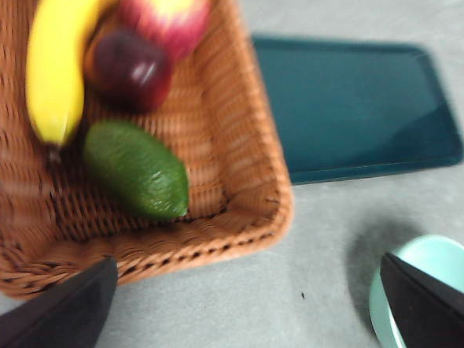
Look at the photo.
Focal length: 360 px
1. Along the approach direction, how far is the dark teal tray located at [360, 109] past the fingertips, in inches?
around 11.4 inches
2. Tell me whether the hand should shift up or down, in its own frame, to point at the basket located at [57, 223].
down
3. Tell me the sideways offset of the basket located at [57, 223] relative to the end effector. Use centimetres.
left: 13.8 centimetres
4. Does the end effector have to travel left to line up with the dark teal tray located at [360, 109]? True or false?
false
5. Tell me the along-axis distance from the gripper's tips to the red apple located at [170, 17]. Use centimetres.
around 18.5 centimetres
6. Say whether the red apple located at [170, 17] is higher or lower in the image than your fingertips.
higher
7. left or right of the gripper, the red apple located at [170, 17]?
left
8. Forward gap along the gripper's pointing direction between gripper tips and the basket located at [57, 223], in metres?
around 0.122 metres
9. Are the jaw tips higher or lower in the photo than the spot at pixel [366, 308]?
higher
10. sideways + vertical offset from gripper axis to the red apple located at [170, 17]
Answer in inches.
left: 2.4 inches, then up: 3.5 inches
